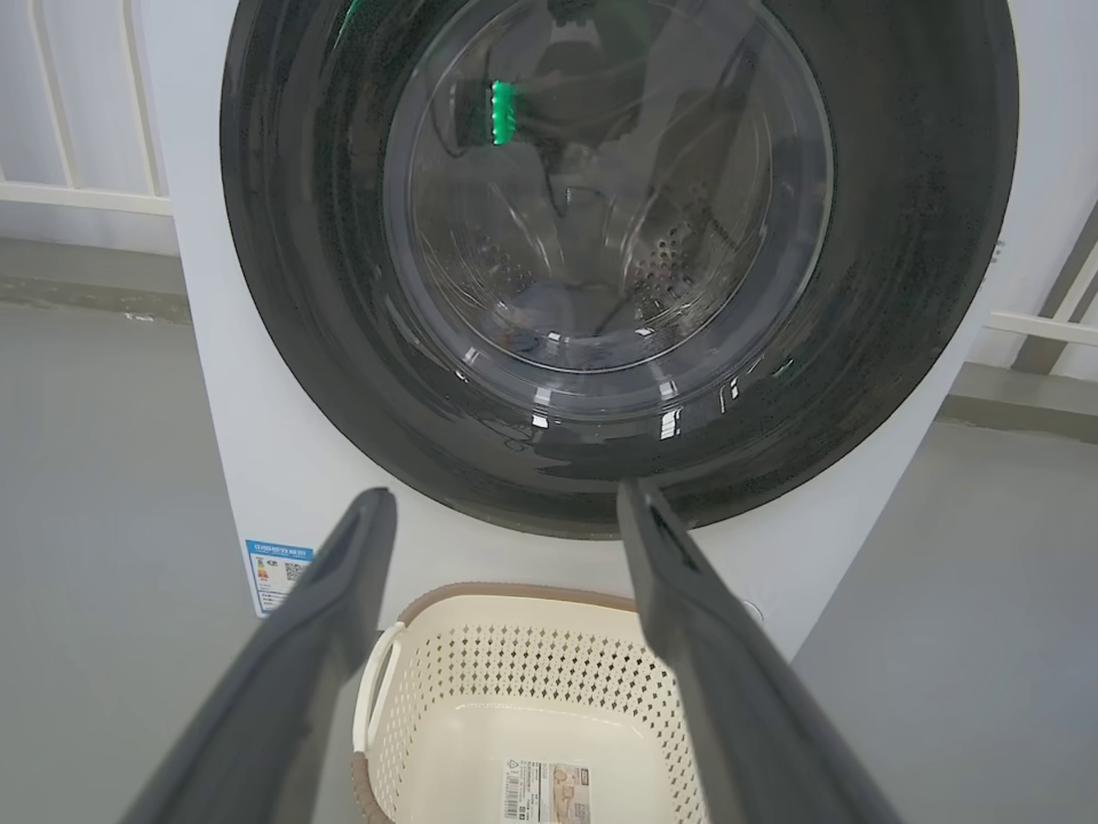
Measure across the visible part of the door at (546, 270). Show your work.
Actual size ≈ 46.8 cm
Endpoints: (243, 270), (985, 270)
Size in the image = 985 - 243 = 742 px
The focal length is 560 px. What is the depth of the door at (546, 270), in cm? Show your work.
Depth = focal length * actual size / size in the image = 560 * 46.8 / 742 = 35.3 cm
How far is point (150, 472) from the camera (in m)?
0.764
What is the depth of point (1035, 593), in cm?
77.5
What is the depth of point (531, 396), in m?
0.454
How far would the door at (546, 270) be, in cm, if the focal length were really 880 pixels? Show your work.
Depth = focal length * actual size / size in the image = 880 * 46.8 / 742 = 55.5 cm
